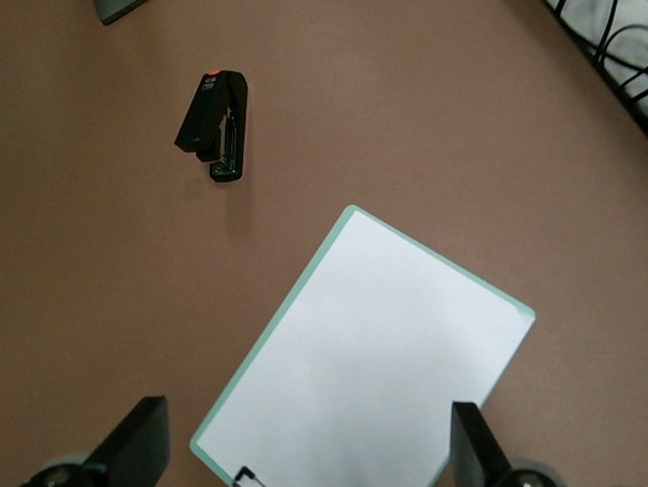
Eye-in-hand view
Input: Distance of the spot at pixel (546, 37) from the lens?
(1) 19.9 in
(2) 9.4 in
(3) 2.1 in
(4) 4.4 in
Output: (1) 19.9 in
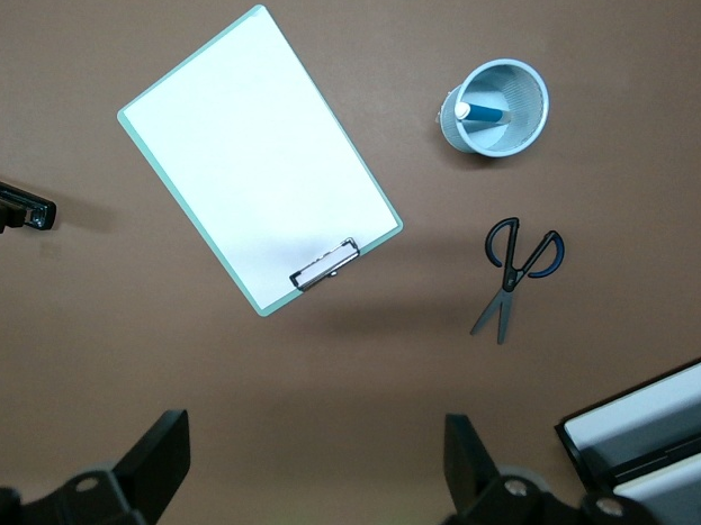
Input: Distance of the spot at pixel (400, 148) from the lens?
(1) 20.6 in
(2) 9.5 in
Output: (1) 20.6 in
